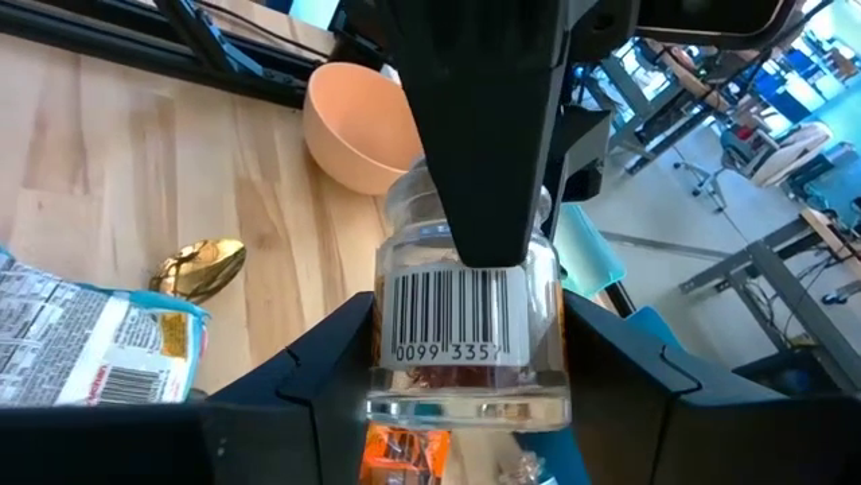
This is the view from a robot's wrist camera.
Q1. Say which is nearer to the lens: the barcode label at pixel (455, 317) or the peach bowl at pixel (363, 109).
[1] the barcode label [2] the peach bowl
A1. [1] the barcode label

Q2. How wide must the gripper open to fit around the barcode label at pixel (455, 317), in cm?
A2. 1.8 centimetres

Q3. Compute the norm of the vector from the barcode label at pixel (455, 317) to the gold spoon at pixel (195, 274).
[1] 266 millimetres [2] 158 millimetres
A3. [1] 266 millimetres

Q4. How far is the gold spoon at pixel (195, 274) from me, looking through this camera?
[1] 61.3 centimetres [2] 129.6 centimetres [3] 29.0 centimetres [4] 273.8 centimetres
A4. [3] 29.0 centimetres

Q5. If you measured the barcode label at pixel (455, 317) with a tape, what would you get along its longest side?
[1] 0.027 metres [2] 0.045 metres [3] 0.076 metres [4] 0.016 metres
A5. [1] 0.027 metres

